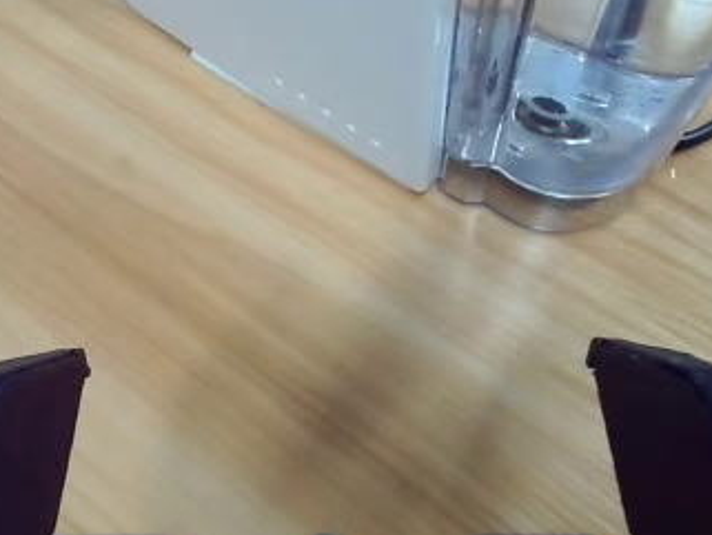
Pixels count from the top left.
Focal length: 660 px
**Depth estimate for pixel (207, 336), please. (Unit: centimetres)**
About 25.2 cm.

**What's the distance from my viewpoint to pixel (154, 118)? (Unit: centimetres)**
29.5 cm or so.

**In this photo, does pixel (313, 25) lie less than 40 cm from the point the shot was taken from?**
Yes

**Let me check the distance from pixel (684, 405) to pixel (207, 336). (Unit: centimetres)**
Roughly 19.0 cm in a straight line.

